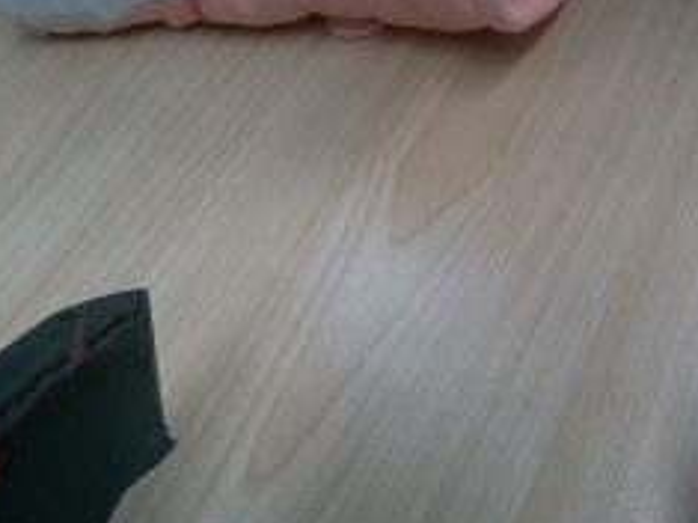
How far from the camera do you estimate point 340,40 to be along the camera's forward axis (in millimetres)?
194

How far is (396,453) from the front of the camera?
0.384 ft

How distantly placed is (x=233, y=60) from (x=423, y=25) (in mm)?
60

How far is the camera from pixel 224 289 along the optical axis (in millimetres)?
150

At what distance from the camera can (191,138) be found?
18.4 centimetres

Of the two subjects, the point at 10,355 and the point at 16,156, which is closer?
the point at 10,355

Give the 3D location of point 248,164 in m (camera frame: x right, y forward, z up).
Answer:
(-0.026, 0.172, 0.025)

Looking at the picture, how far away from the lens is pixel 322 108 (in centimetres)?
17.8

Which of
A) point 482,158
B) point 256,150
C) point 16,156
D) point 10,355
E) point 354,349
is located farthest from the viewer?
point 16,156

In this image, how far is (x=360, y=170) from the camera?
161 mm

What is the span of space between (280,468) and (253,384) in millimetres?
19

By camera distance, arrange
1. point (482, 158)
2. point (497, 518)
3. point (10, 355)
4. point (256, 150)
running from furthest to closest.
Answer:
point (256, 150)
point (482, 158)
point (497, 518)
point (10, 355)

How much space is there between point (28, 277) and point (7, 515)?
0.117 meters

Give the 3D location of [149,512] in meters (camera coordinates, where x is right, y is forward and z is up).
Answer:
(-0.037, 0.123, -0.048)

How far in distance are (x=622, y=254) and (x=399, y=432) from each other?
0.059m

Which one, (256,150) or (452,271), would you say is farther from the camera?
(256,150)

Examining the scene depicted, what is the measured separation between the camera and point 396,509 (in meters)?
0.111

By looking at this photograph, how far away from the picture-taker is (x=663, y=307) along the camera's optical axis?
120 millimetres

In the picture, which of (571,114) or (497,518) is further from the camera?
(571,114)

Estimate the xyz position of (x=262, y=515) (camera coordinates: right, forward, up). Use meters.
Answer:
(-0.016, 0.117, -0.046)

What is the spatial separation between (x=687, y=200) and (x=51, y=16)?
0.651 ft

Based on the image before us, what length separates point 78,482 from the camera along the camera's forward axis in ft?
0.244

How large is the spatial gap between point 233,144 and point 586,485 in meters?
0.124
